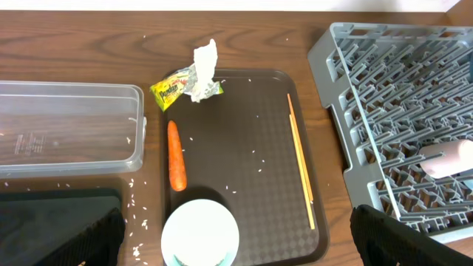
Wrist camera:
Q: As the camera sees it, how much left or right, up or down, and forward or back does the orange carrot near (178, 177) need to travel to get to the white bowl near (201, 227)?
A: Right: 4.1 cm, then down: 8.3 cm, then back: 1.0 cm
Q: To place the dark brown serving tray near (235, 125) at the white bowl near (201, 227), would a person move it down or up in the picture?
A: Down
